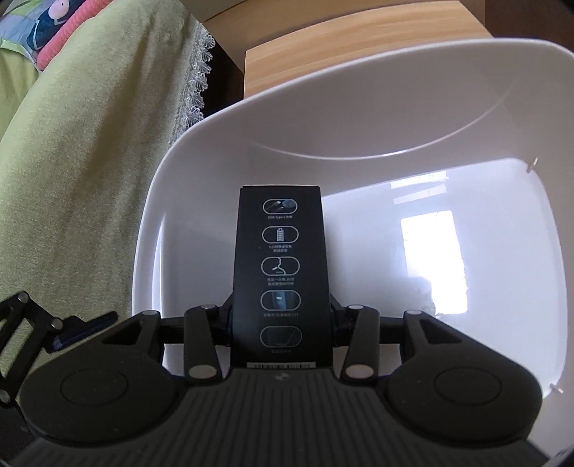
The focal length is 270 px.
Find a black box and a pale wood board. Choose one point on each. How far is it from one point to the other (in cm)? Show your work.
Black box: pixel (282, 266), depth ≈ 10.9 cm
Pale wood board: pixel (359, 40), depth ≈ 25.9 cm
Offset across the image ≈ 26.8 cm
Depth offset = 25.9 − 10.9 = 15.0 cm
Distance = √(offset across the image² + depth offset²) = √(26.8² + 15.0²) = 30.7 cm
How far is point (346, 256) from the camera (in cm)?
21.0
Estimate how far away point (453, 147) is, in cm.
17.3
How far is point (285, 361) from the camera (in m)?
0.093
